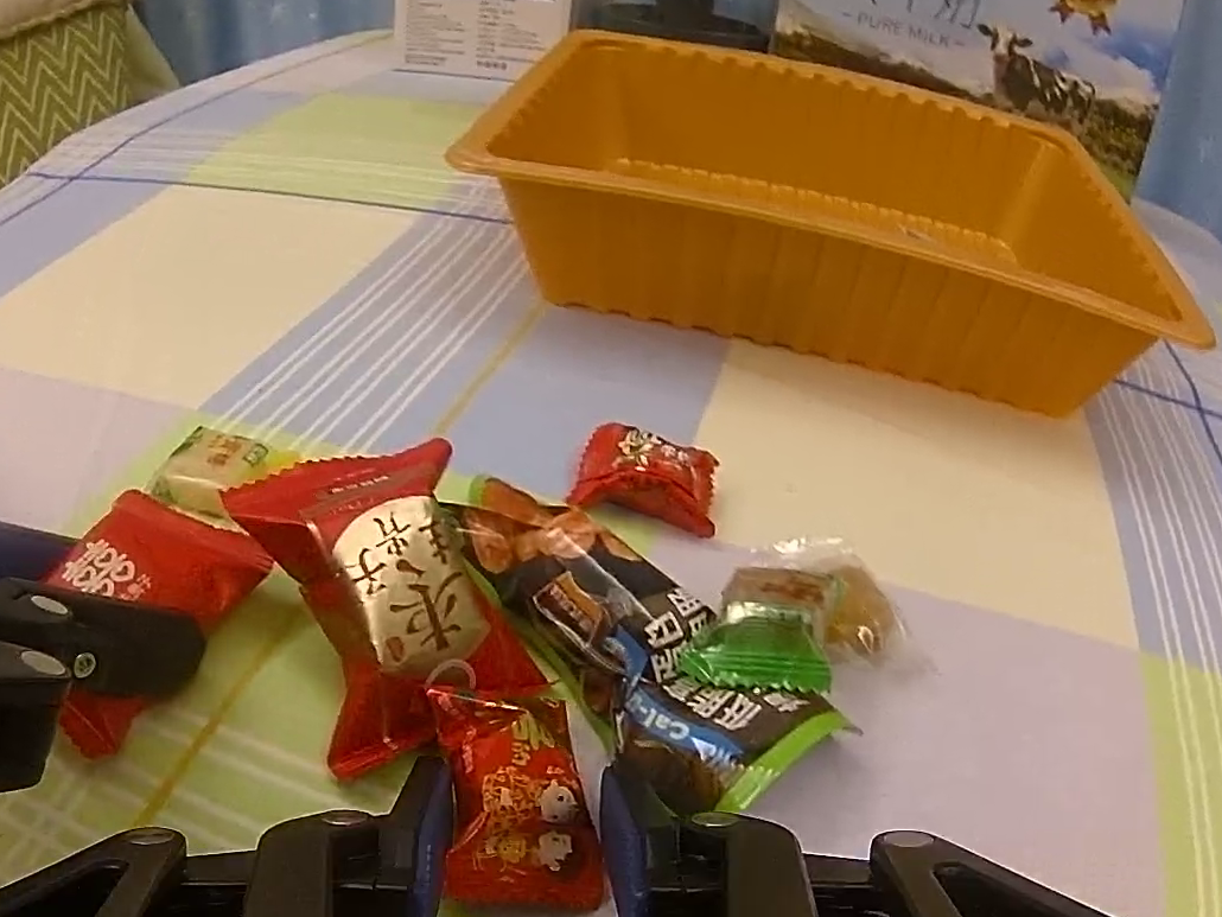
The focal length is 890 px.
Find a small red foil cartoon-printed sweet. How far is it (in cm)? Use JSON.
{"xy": [517, 804], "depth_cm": 13.4}
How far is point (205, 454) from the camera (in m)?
0.230
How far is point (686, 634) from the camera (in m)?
0.179
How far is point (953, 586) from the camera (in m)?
0.226
